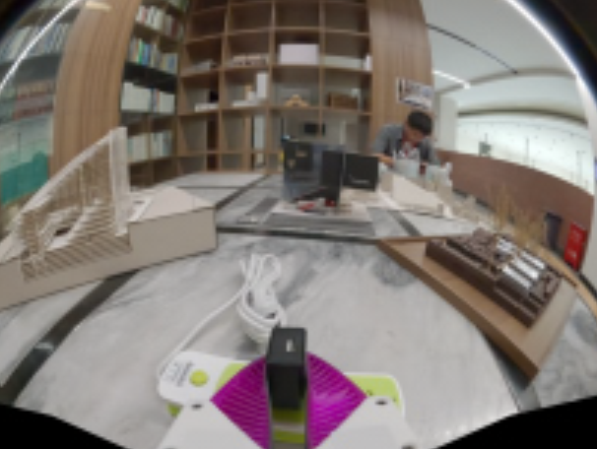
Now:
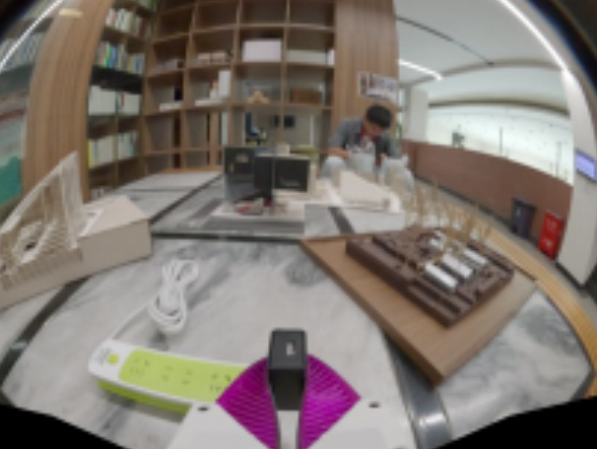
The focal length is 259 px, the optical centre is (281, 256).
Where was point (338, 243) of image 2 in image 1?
[417, 244]
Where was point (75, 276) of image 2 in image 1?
[119, 269]
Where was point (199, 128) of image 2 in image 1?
[235, 131]
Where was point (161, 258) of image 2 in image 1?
[227, 253]
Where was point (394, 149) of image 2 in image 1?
[433, 156]
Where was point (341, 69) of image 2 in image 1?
[378, 75]
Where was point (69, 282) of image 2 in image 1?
[111, 275]
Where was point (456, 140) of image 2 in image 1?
[483, 149]
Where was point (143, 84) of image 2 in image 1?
[177, 83]
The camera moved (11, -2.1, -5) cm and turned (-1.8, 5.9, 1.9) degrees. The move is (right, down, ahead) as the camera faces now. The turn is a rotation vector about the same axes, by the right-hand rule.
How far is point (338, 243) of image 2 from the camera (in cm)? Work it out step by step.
In image 1: (417, 244)
Lens distortion: too large to triangulate
Estimated depth ~ 62.0 cm
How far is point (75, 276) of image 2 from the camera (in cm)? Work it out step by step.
In image 1: (119, 269)
Lens distortion: too large to triangulate
Estimated depth ~ 40.8 cm
